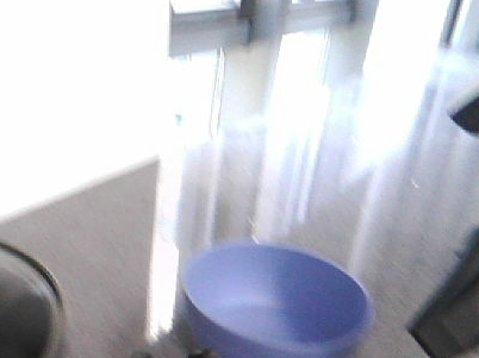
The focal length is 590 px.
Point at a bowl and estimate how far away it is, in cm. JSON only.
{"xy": [282, 313], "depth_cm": 51.2}
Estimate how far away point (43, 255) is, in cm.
59.5
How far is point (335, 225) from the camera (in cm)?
73.3
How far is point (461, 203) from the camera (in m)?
0.831
